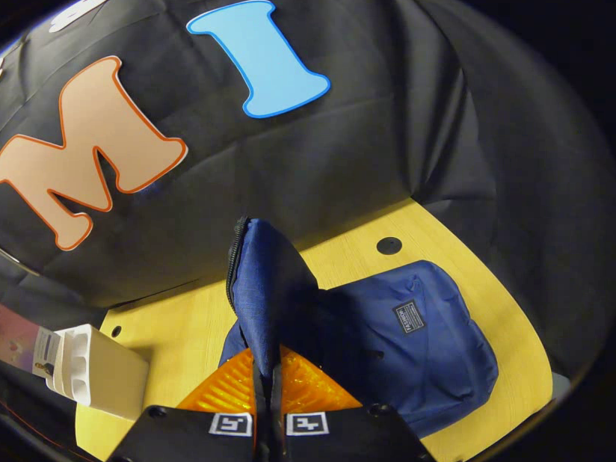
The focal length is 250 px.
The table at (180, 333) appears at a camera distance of 45.6 centimeters.
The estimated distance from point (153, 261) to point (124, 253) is 7.3 centimeters.
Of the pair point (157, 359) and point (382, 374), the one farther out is point (157, 359).
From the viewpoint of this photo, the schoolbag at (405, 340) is 25.3 centimeters away.
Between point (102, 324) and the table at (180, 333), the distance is 42.2 centimeters.
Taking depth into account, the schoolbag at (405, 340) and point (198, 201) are 42.6 centimeters apart.
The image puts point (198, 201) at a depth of 41.6 centimeters.
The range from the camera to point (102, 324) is 54.0 centimeters.
